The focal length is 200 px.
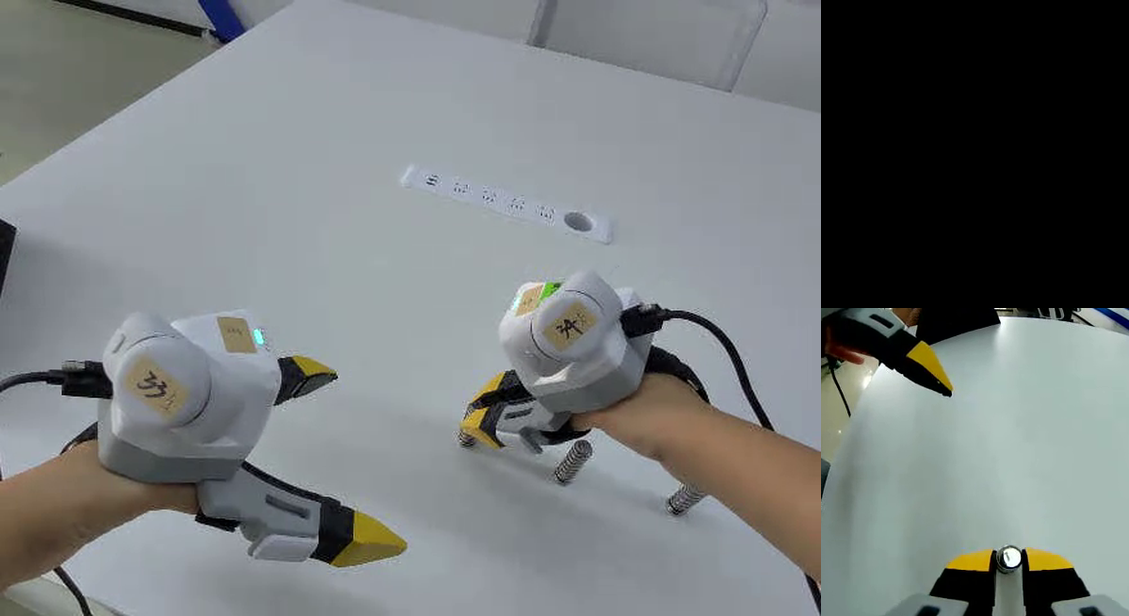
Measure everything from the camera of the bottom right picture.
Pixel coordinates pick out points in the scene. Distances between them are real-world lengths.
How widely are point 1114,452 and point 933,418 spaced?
229 millimetres

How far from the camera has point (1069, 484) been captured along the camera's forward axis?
18.0 centimetres

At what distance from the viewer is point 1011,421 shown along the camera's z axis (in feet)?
0.763

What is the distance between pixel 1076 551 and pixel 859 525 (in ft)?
0.684

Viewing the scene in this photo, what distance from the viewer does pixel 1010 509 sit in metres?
0.173

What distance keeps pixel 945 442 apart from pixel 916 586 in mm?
152

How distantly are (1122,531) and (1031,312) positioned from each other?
252.9cm

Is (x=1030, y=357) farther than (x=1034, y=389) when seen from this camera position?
Yes

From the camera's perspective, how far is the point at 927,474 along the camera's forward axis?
0.201 metres

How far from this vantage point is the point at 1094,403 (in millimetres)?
245

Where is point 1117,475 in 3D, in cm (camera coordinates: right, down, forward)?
(15.6, 1.6, 17.9)

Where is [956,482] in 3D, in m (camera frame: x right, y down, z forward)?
(-0.019, 0.020, 0.193)

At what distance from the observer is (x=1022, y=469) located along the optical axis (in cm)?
19.5

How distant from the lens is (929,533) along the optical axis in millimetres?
167

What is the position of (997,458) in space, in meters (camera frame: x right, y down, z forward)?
(0.023, -0.004, 0.205)

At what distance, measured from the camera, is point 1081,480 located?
0.593 ft

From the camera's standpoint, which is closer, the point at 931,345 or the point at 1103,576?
the point at 1103,576

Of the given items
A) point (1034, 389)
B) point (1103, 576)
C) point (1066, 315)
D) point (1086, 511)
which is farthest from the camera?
point (1066, 315)

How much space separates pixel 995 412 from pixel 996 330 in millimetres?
322

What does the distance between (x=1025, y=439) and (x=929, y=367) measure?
132mm

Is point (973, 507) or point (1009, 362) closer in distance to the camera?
point (973, 507)

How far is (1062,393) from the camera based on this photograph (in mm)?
260

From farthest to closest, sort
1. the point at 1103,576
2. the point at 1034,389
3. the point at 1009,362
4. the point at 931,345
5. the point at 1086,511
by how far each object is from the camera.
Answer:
the point at 931,345
the point at 1009,362
the point at 1034,389
the point at 1086,511
the point at 1103,576
